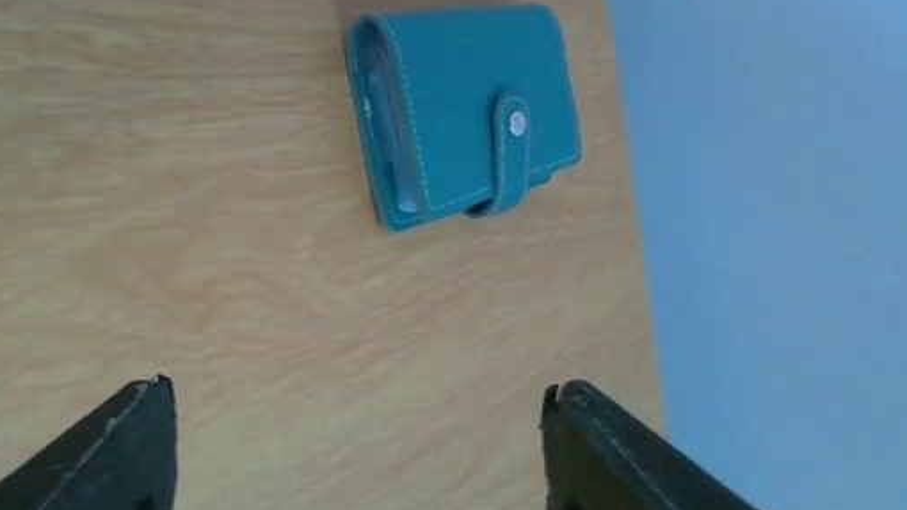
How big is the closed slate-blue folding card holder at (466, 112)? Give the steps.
Actual size ≈ 7.7 cm
Edges: (448, 9), (484, 214)
Size in pixels = √((484 - 448)² + (214 - 9)²) = 208 px
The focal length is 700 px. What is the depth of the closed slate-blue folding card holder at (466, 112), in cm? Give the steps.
Depth = focal length · actual size / size in pixels = 700 · 7.7 / 208 = 25.9 cm
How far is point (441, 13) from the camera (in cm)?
25.6
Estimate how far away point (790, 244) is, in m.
0.352
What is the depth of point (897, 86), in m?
0.314
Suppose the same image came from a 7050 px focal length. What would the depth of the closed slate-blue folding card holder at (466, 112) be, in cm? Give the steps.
Depth = focal length · actual size / size in pixels = 7050 · 7.7 / 208 = 261.0 cm
